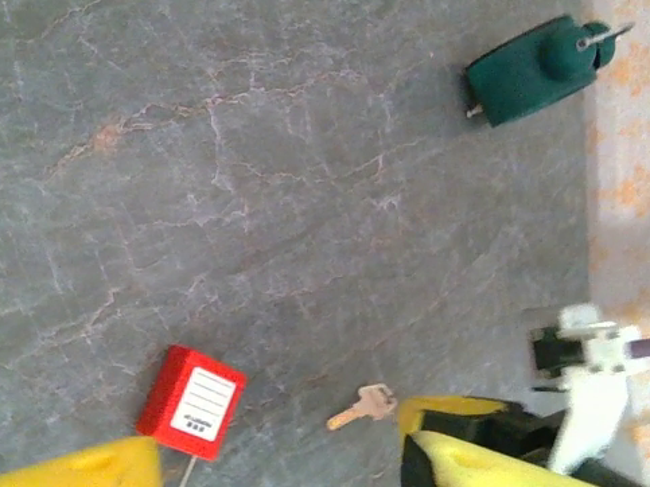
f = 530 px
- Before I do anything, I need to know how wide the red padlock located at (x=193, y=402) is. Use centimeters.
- 4.3 cm wide.
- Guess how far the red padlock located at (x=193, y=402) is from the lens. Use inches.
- Approximately 9.9 in.
